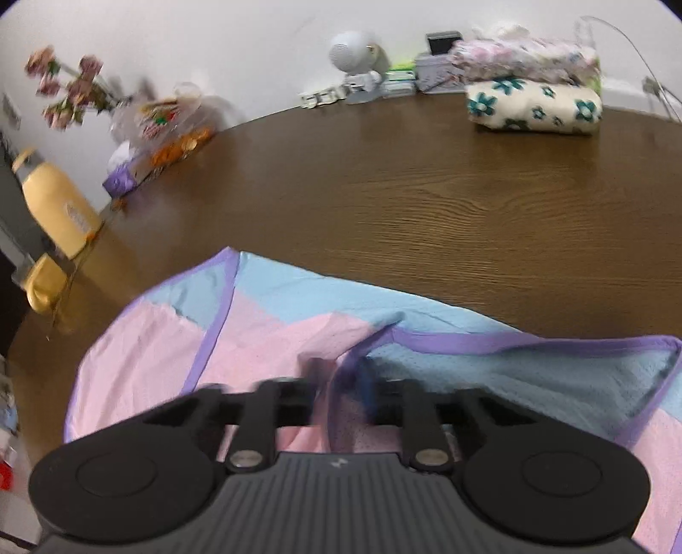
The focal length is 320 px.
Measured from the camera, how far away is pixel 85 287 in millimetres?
419

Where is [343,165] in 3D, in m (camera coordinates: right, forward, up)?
(0.001, 0.332, 0.139)

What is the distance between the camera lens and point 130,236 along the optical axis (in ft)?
1.513

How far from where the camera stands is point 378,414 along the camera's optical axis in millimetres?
86

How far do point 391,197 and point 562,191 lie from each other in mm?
147

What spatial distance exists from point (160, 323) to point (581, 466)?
1.014ft

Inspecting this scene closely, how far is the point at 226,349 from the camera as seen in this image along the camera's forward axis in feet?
0.693

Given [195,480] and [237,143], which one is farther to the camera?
[237,143]

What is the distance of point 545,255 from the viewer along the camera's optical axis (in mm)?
174

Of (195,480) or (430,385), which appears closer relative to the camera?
(195,480)

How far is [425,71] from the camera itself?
1.257 ft

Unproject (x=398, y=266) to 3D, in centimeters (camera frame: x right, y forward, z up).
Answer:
(3.7, 21.1, 1.6)

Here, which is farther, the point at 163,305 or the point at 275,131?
the point at 275,131

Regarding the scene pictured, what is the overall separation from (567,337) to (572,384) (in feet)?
0.090

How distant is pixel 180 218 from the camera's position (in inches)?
16.00

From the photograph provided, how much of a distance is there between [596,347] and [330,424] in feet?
0.462

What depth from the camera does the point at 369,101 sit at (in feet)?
1.519
